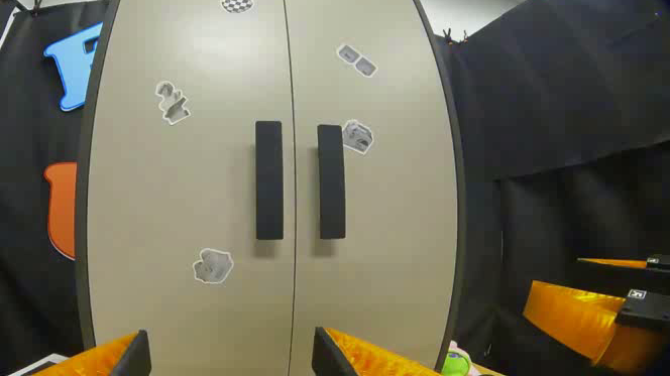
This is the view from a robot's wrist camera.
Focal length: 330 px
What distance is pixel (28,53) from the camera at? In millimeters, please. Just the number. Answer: 544
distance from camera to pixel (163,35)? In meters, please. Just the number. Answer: 0.329
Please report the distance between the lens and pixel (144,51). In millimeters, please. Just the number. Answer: 317
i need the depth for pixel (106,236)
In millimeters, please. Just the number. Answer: 283
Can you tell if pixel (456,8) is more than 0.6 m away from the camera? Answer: yes
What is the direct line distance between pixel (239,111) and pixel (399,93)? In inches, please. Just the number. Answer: 8.8
